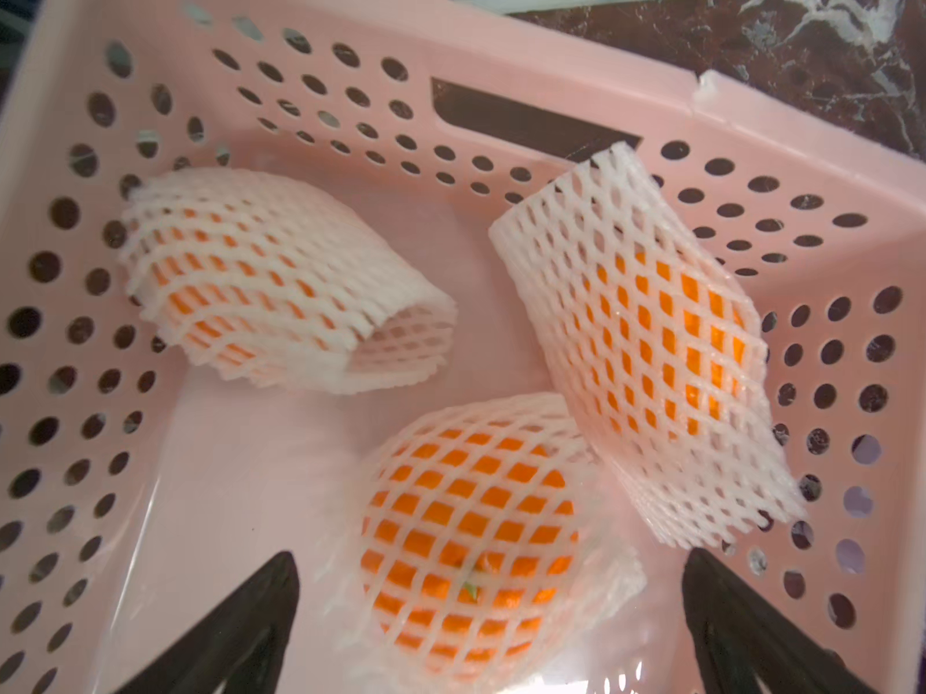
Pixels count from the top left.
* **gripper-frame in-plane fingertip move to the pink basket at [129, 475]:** 14 centimetres left, 2 centimetres down
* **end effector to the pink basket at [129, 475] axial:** 5 centimetres
